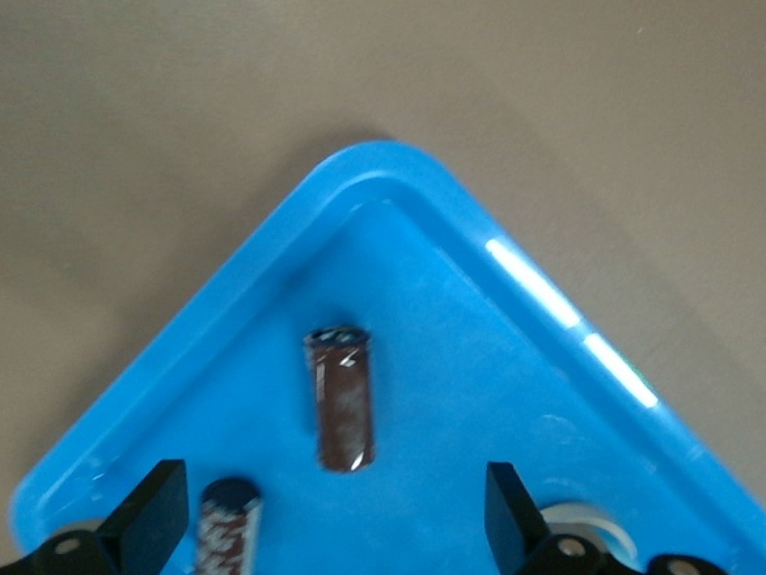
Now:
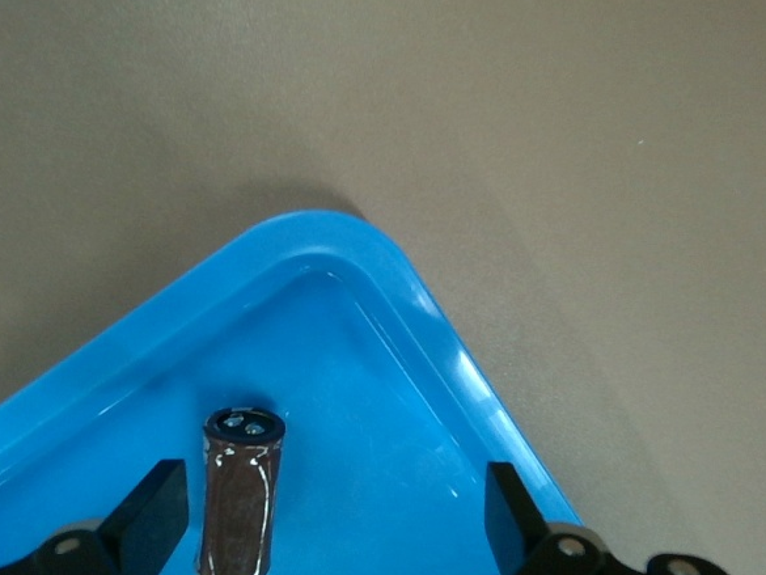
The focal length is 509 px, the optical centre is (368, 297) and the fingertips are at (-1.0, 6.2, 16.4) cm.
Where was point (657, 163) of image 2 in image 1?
[660, 45]
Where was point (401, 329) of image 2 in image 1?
[454, 233]
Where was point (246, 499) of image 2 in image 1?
[349, 393]
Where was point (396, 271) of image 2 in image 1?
[441, 183]
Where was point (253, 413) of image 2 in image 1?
[341, 328]
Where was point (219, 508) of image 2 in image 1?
[328, 403]
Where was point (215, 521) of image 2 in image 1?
[327, 414]
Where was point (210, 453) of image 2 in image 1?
[313, 359]
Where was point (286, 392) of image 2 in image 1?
[366, 306]
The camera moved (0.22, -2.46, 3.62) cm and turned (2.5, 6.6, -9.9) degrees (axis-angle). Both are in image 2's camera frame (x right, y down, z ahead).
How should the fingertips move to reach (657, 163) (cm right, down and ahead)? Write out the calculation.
Match in image 1: (660, 45)
Lens distortion: small
With the camera's turn undone = (660, 45) rotated by (-2.5, -6.6, 9.9) degrees = (616, 130)
Shift in x = 616 - 657 = -41 px
Pixels from centre = 616 - 368 = 248 px
Depth = (focal length × move right - pixels from centre × move ahead) / shift = (509 × 0.22 - 248 × 3.62) / (-41) = (111.98 - 897.76) / (-41) = -785.78 / (-41) = 19.2 cm
Right of the camera = (x - centre x) × depth / focal length = (657 - 368) × 19.2 / 509 = 10.9 cm
Down from the camera = (y - centre y) × depth / focal length = (163 - 297) × 19.2 / 509 = -5.1 cm
Offset = (right, down, depth) - fingertips = (10.9, -5.1, 19.2) - (-1.0, 6.2, 16.4) = (11.9, -11.3, 2.8) cm
Would the fingertips close on that exact spot? no
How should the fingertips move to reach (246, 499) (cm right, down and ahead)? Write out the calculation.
Match in image 1: (349, 393)
Lens distortion: small
With the camera's turn undone = (349, 393) rotated by (-2.5, -6.6, 9.9) degrees = (271, 408)
Shift in y = 408 - 499 = -91 px
Pixels from centre = 408 - 297 = 111 px
Depth = (focal length × move down - pixels from centre × move ahead) / shift = (509 × (-2.46) - 111 × 3.62) / (-91) = (-1252.14 - 401.82) / (-91) = -1653.96 / (-91) = 18.2 cm
Right of the camera = (x - centre x) × depth / focal length = (246 - 368) × 18.2 / 509 = -4.4 cm
Down from the camera = (y - centre y) × depth / focal length = (499 - 297) × 18.2 / 509 = 7.2 cm
Offset = (right, down, depth) - fingertips = (-4.4, 7.2, 18.2) - (-1.0, 6.2, 16.4) = (-3.4, 1.0, 1.8) cm
Would the fingertips close on that exact spot? no
